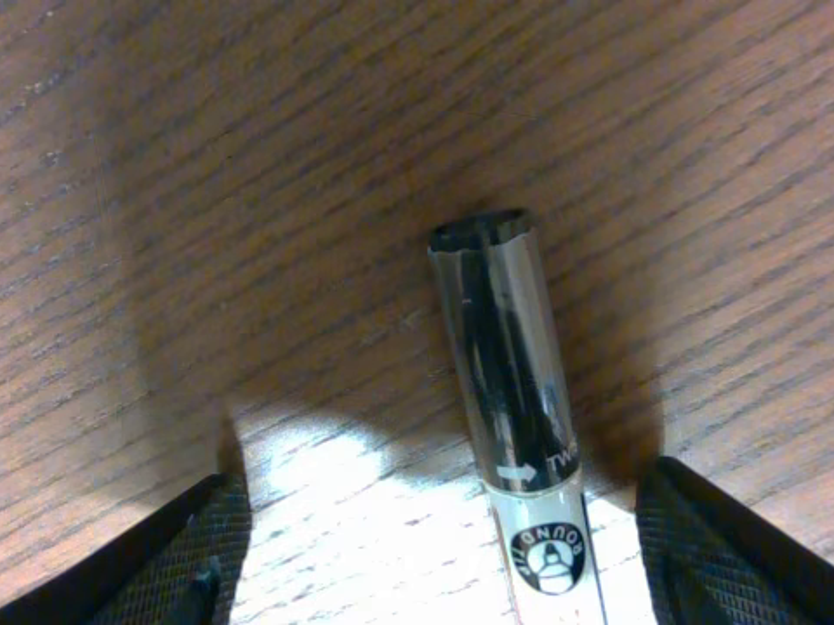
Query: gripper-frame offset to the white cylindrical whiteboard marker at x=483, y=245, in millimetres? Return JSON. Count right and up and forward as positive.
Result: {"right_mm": 8, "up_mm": 50, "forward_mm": -6}
